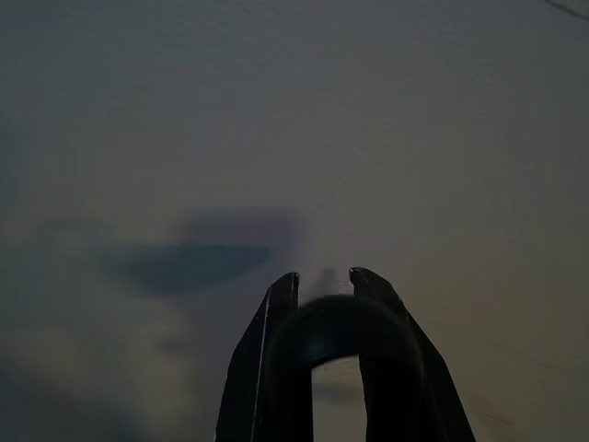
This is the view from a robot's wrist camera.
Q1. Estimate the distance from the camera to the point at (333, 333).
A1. approx. 6.5 cm

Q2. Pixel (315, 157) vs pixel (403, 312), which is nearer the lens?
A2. pixel (403, 312)

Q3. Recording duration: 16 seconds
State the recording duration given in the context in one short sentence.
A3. The recording duration is 16 seconds.

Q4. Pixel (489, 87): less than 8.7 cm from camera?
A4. nope

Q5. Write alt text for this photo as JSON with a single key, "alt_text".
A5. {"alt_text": "Dim view of two dark gripper fingers over a plain, greyish surface with soft shadows"}

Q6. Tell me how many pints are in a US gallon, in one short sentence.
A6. There are 8 pints in a US gallon.

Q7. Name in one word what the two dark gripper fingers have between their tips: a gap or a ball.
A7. Gap

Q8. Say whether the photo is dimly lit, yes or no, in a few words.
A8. Yes, it's dim.

